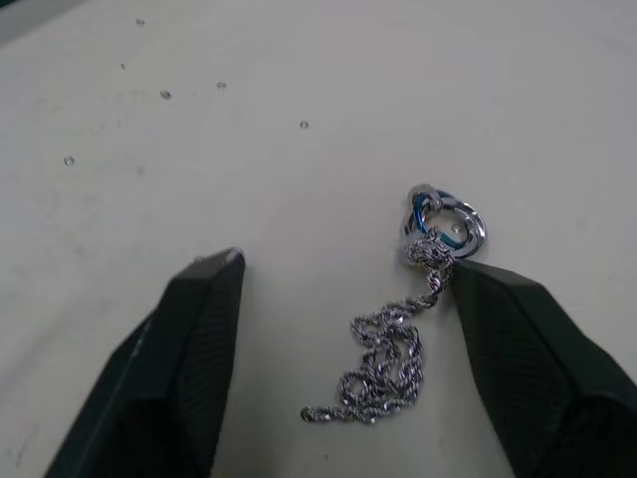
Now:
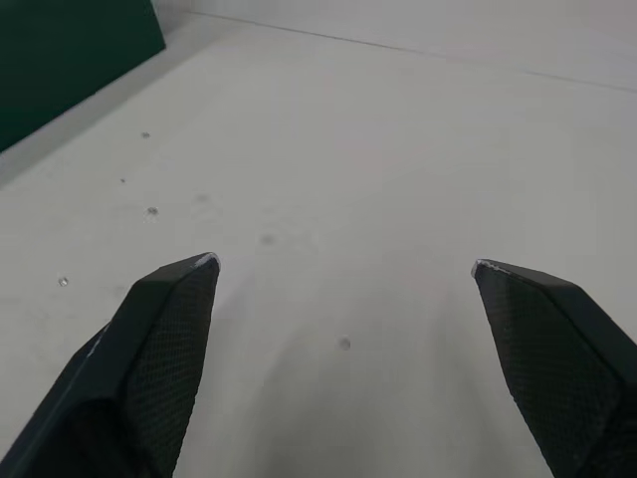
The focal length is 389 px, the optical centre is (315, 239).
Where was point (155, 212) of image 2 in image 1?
[168, 97]
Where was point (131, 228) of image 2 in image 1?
[141, 111]
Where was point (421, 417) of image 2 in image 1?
hidden
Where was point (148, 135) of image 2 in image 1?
[141, 25]
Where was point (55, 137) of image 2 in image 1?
[23, 20]
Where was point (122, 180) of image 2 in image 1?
[119, 67]
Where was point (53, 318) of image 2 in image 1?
[63, 198]
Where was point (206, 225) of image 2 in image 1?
[228, 110]
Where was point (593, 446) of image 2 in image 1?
on the gripper
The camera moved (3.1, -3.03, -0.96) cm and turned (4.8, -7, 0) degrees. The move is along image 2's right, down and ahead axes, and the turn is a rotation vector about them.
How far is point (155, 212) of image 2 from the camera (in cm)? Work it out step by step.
In image 1: (168, 97)
Lens distortion: small
Without the rotation = (168, 97) rotated by (-4.8, 7, 0) degrees = (223, 137)
Disparity in y = 137 - 212 = -75 px
Pixels from centre = 137 - 239 = -102 px
Depth = (focal length * move down - pixels from centre * move ahead) / disparity = (389 * (-3.03) - (-102) * (-0.96)) / (-75) = (-1178.67 - 97.92) / (-75) = -1276.59 / (-75) = 17.0 cm
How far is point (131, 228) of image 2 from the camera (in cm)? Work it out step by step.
In image 1: (141, 111)
Lens distortion: small
Without the rotation = (141, 111) rotated by (-4.8, 7, 0) degrees = (199, 151)
Disparity in y = 151 - 228 = -77 px
Pixels from centre = 151 - 239 = -88 px
Depth = (focal length * move down - pixels from centre * move ahead) / disparity = (389 * (-3.03) - (-88) * (-0.96)) / (-77) = (-1178.67 - 84.48) / (-77) = -1263.15 / (-77) = 16.4 cm
